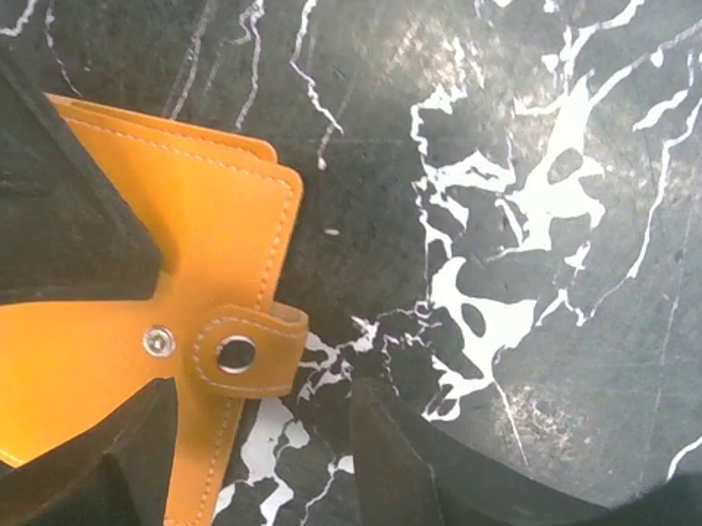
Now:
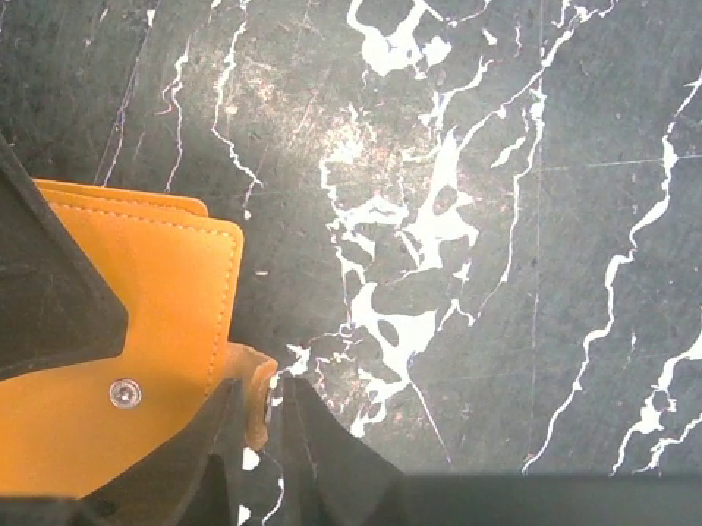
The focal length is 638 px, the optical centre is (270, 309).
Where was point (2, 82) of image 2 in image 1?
[81, 2]
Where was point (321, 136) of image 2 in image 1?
[416, 77]
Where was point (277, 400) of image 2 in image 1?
[335, 377]
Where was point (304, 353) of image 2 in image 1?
[370, 329]
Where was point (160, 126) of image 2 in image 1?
[235, 57]
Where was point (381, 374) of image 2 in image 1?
[459, 366]
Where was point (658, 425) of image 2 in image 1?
out of view
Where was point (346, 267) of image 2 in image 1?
[430, 235]
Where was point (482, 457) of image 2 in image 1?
[575, 487]
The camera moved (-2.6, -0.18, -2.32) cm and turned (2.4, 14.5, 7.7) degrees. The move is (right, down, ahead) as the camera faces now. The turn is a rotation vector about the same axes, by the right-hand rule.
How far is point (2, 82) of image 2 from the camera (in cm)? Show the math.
Match in image 1: (81, 2)
Lens distortion: small
With the camera's turn undone = (81, 2) rotated by (-2.4, -14.5, -7.7) degrees = (-151, 41)
Parallax in x = -151 - 2 = -153 px
Pixels from centre = -151 - 270 = -421 px
Depth = (focal length * move right - pixels from centre * move ahead) / parallax = (638 * (-2.6) - (-421) * (-2.32)) / (-153) = (-1658.8 - 976.72) / (-153) = -2635.52 / (-153) = 17.2 cm
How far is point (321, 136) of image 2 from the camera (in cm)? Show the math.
Match in image 1: (416, 77)
Lens distortion: small
With the camera's turn undone = (416, 77) rotated by (-2.4, -14.5, -7.7) degrees = (222, 105)
Parallax in x = 222 - 321 = -99 px
Pixels from centre = 222 - 270 = -48 px
Depth = (focal length * move right - pixels from centre * move ahead) / parallax = (638 * (-2.6) - (-48) * (-2.32)) / (-99) = (-1658.8 - 111.36) / (-99) = -1770.16 / (-99) = 17.9 cm
